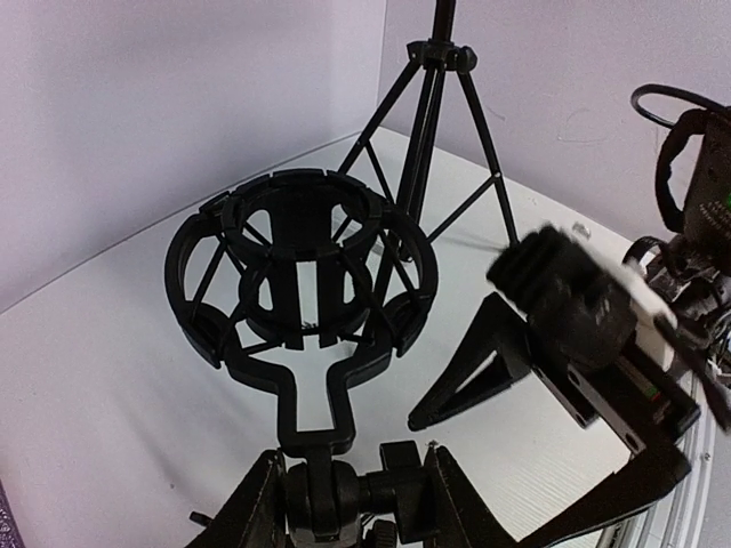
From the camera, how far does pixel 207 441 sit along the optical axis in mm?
320

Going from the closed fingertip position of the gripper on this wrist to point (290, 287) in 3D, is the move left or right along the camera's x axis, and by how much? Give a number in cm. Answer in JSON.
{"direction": "left", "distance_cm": 2.0}

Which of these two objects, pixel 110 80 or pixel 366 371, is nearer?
pixel 366 371

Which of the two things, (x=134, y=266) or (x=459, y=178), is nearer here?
(x=134, y=266)

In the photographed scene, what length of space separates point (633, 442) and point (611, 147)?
0.69 m

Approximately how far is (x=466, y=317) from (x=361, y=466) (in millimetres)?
223

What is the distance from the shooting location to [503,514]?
0.28 m

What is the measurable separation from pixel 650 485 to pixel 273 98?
2.423 ft

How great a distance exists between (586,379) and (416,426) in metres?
0.09

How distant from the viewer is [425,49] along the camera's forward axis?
0.33 meters

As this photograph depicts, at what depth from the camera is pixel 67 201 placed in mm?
449

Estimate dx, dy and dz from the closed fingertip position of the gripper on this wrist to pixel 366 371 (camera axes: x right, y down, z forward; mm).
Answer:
(4, -23, 15)

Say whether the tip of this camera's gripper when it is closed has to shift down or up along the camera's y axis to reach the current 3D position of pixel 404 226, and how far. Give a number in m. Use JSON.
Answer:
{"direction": "up", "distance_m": 0.067}

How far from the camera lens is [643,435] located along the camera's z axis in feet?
0.35

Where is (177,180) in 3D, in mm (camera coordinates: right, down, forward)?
(-294, -144, 592)

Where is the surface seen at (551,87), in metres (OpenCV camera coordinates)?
(0.378, -0.347, 0.629)

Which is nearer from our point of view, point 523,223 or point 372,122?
point 372,122

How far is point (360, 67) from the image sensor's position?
801mm

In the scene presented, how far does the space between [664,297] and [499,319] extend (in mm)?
83

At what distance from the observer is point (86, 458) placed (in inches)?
11.14

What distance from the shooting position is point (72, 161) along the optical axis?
0.43 meters

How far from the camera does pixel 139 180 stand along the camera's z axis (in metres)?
0.54

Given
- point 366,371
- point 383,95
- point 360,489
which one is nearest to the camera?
point 360,489

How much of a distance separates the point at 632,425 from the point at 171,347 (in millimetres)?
420

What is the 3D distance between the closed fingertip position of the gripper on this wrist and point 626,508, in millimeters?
103

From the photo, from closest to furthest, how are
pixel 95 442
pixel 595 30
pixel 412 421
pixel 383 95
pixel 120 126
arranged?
pixel 412 421 < pixel 95 442 < pixel 120 126 < pixel 595 30 < pixel 383 95

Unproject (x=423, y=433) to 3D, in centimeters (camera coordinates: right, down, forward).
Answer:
(6.4, 15.6, 34.1)
